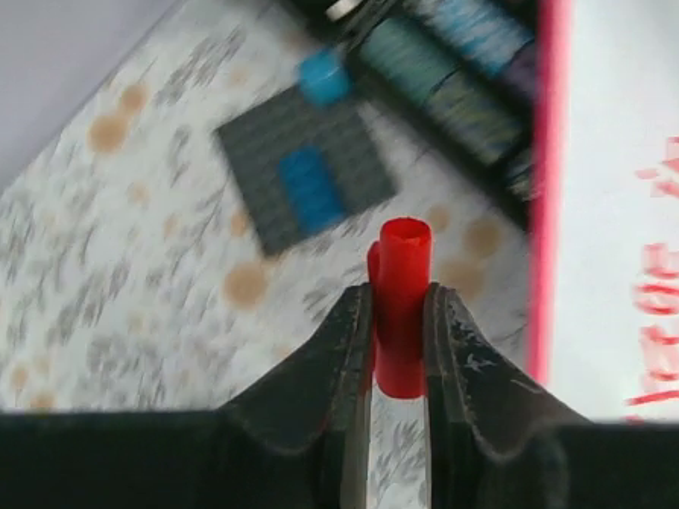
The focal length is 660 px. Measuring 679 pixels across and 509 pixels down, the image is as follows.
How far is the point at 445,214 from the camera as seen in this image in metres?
0.522

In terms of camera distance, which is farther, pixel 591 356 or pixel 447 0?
pixel 447 0

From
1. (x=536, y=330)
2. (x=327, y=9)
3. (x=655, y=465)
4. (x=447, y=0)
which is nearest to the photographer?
(x=655, y=465)

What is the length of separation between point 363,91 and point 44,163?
31.9 cm

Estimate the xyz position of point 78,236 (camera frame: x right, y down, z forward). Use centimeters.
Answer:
(-23.7, -1.8, 62.9)

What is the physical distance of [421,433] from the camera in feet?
1.686

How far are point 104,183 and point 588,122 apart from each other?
1.549 feet

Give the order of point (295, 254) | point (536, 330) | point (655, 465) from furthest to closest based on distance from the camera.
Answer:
1. point (295, 254)
2. point (536, 330)
3. point (655, 465)

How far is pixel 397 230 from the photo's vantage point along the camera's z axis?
137 millimetres

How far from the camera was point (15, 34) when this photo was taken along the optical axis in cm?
54.1

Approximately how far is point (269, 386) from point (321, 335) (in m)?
0.021

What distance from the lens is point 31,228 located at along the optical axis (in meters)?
0.647

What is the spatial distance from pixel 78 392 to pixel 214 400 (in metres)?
0.133

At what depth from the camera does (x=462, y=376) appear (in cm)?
9.1

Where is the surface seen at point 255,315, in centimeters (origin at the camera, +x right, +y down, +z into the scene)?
(-6.8, 5.1, 56.6)

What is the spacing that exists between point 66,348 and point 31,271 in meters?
0.083

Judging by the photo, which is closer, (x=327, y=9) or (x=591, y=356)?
(x=591, y=356)

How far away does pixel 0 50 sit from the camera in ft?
1.786

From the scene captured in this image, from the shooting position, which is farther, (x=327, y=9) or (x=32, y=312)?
(x=32, y=312)

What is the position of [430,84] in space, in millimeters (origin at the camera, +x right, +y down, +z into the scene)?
(68, -125, 471)

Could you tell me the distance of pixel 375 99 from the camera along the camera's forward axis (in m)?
0.547

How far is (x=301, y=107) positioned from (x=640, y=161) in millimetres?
322

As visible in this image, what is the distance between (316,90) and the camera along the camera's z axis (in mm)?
534
